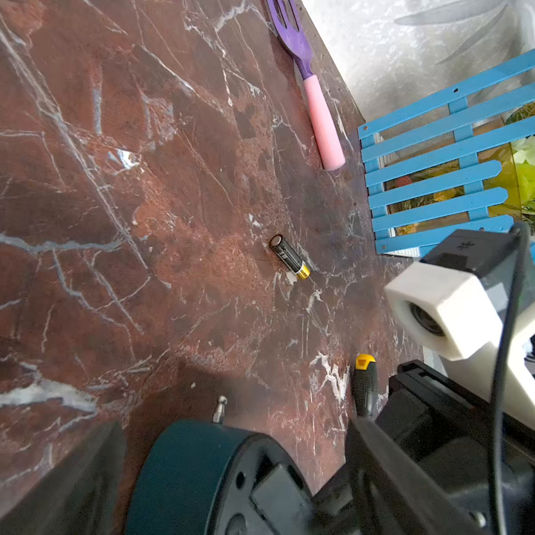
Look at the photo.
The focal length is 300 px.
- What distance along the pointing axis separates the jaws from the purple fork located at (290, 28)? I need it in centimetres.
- Around 35.7 centimetres to go.
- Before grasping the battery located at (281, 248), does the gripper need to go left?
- No
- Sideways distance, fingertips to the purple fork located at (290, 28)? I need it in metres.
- Roughly 0.065 metres to the right.
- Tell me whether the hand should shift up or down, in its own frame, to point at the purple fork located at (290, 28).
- You'd move up.
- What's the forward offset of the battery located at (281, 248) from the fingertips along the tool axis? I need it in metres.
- Estimated 0.169 metres.
